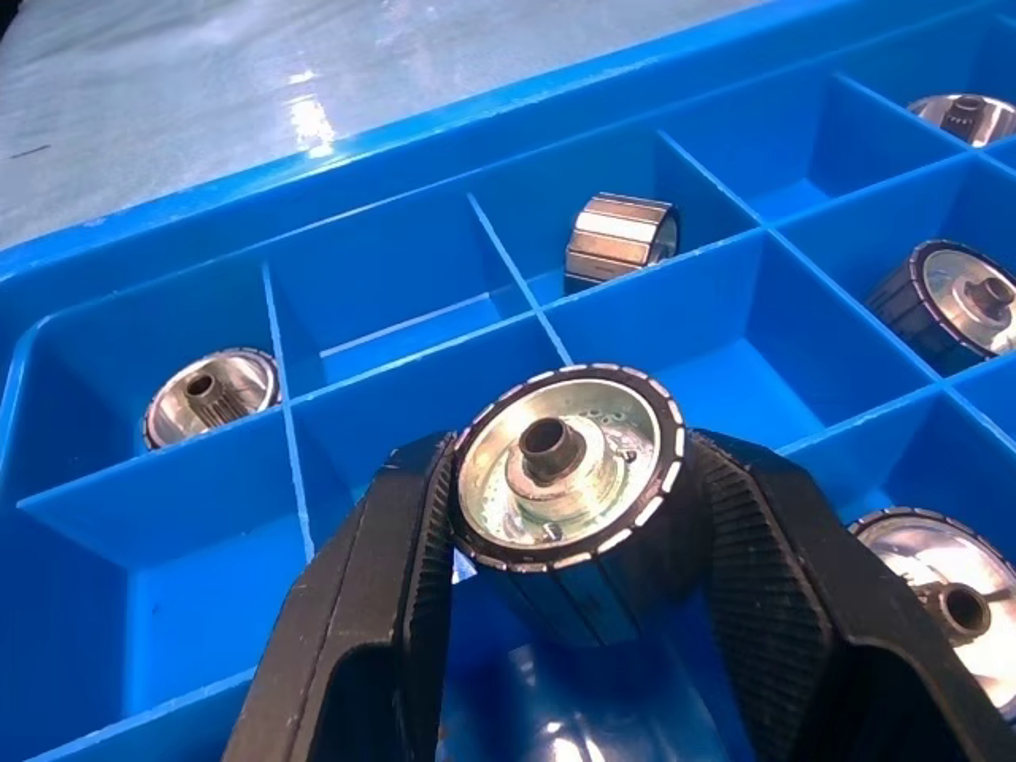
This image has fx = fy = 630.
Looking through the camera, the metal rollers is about eighty-two millimetres away.
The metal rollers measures thirty-four millimetres across.
